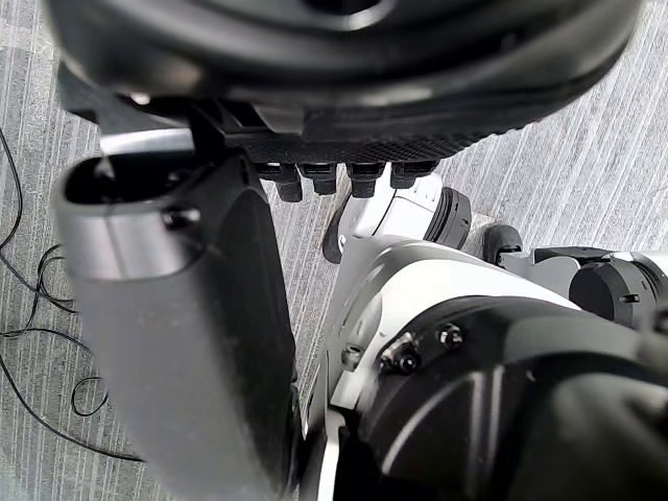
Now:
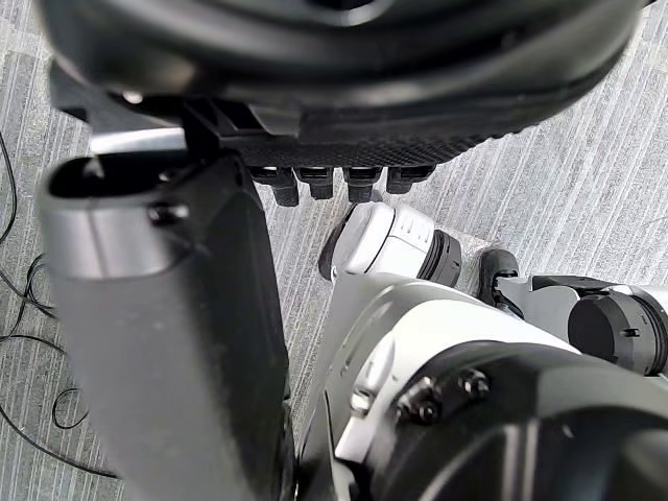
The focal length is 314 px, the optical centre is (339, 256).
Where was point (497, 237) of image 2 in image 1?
[500, 212]
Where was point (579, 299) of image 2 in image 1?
[580, 267]
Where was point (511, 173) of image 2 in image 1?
[514, 146]
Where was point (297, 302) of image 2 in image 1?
[303, 285]
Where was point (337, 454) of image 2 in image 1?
[331, 402]
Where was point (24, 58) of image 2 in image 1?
[18, 53]
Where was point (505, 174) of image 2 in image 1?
[508, 148]
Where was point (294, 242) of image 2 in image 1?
[297, 227]
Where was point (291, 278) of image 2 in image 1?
[295, 262]
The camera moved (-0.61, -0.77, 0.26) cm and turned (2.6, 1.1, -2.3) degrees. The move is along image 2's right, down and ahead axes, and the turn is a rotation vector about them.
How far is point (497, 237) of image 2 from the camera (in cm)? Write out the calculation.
Match in image 1: (500, 212)
Lens distortion: small
With the camera's turn undone = (500, 212) rotated by (-2.6, -1.1, 2.3) degrees = (493, 233)
Disparity in x = 493 - 497 = -4 px, too small to triangulate
Depth by eye ≈ 65.2 cm
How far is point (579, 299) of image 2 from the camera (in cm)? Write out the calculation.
Match in image 1: (580, 267)
Lens distortion: small
With the camera's turn undone = (580, 267) rotated by (-2.6, -1.1, 2.3) degrees = (570, 290)
Disparity in x = 570 - 579 = -9 px, too small to triangulate
Depth by eye ≈ 34.2 cm
